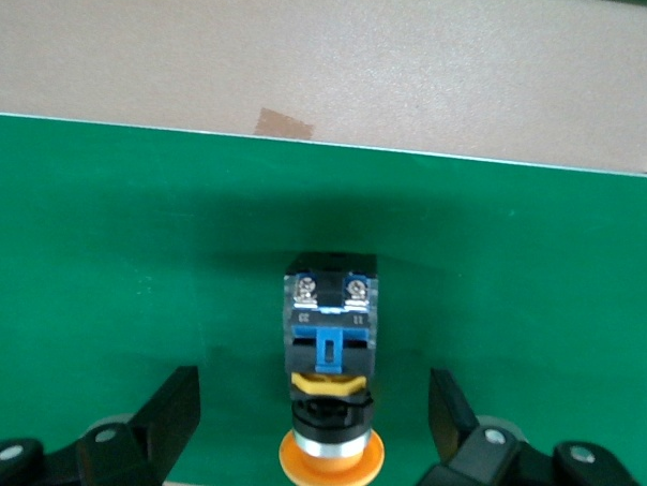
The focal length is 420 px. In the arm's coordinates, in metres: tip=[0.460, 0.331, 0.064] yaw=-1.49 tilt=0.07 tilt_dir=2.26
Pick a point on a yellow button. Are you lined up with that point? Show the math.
Yellow button: pixel (329, 383)
Going straight down, the gripper lands at: (318, 381)
Gap right in the picture ≈ 0.007 m
Gap up in the picture ≈ 0.014 m
Picture right, in the arm's axes = (cos(yaw), sin(yaw)) = (cos(-1.49), sin(-1.49)) = (0.081, -0.997)
Picture up, in the arm's axes = (-sin(yaw), cos(yaw)) = (0.997, 0.081)
Move = gap right × picture right + gap up × picture up = 0.007 × (0.081, -0.997) + 0.014 × (0.997, 0.081) = (0.015, -0.006) m
New position = tip + move = (0.460, 0.331) + (0.015, -0.006) = (0.475, 0.325) m
Length of the move = √(0.015² + (-0.006)²) = 0.016 m
Lined up (within 0.02 m)? 0.016 < 0.02, so yes
